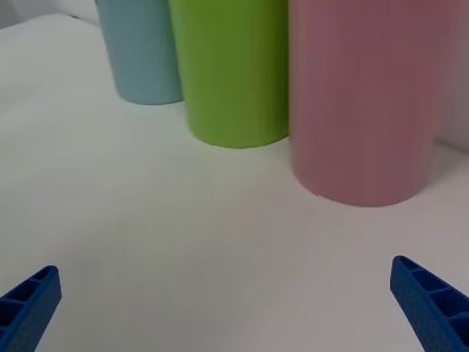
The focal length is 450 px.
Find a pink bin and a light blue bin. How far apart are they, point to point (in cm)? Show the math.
Pink bin: at (380, 77), depth ≈ 35.8 cm
Light blue bin: at (138, 17), depth ≈ 55.9 cm
Difference across the image ≈ 25.8 cm
Depth difference = 55.9 - 35.8 = 20.1 cm
Distance = sqrt(difference across the image^2 + depth difference^2) = sqrt(25.8^2 + 20.1^2) = 32.7 cm
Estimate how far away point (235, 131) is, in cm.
52.3
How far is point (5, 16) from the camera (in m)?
1.257
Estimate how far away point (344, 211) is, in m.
0.433
